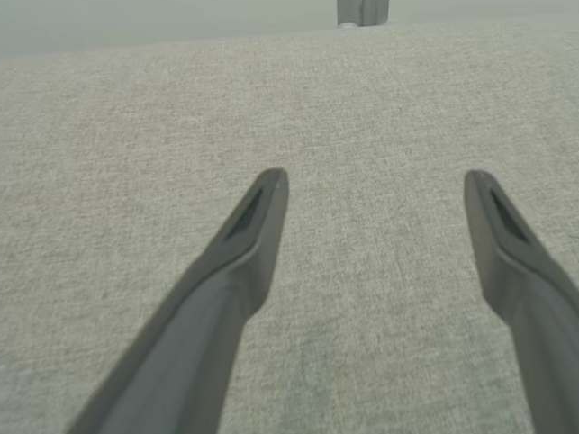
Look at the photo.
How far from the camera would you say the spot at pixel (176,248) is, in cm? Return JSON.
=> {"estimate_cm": 17.4}
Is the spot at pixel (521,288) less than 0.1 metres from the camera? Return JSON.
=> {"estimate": true}
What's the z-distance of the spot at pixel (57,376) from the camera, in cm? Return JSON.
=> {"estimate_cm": 14.8}
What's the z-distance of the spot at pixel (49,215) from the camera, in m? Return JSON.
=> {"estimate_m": 0.193}
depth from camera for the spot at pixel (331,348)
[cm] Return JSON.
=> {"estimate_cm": 14.2}
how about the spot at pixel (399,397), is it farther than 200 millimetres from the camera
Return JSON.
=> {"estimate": false}
